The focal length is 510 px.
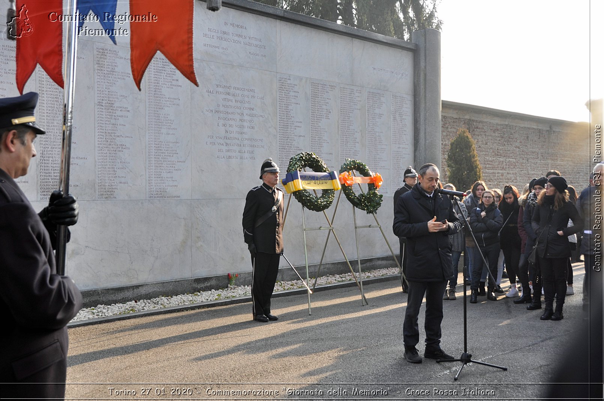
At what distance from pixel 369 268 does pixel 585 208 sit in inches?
192

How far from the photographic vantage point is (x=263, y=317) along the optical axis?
22.9 feet

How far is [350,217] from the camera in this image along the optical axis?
10828 millimetres

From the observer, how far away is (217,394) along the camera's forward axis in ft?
13.8

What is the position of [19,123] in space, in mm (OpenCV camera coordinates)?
(-1236, -338, 2223)

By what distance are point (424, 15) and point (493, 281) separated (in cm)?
1727

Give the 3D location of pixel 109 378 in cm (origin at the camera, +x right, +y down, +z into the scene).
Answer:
(-176, 163, 465)

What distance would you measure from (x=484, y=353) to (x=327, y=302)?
336cm

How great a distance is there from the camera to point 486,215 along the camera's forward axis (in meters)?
8.46

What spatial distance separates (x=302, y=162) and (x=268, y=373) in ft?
13.5

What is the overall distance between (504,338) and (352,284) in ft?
13.9

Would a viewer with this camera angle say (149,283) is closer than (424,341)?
No

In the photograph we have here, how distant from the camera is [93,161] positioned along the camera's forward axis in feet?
25.3

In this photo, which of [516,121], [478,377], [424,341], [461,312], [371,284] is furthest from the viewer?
[516,121]

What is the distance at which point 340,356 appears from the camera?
5207mm

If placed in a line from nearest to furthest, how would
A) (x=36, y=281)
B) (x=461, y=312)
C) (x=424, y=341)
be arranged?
(x=36, y=281)
(x=424, y=341)
(x=461, y=312)

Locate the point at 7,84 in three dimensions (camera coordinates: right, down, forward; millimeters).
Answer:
(-4068, -1602, 7016)

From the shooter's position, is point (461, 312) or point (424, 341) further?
point (461, 312)

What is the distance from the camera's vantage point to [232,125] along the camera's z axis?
917 cm

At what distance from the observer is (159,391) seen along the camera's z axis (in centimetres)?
431

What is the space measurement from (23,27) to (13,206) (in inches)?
226

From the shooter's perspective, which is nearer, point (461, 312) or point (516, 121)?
point (461, 312)

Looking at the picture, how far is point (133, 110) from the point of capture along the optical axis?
8.10m
